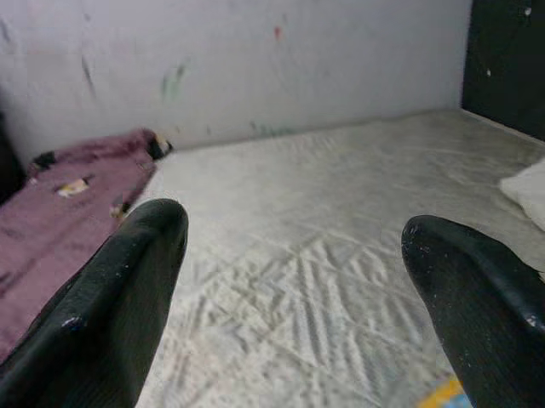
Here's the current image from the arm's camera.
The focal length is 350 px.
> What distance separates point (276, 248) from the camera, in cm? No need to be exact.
75
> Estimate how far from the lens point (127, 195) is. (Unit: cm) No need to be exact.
103
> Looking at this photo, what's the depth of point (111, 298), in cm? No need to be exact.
6
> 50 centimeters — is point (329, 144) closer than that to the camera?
No
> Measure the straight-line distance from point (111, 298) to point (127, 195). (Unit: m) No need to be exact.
1.05
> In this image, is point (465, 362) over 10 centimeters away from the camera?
No
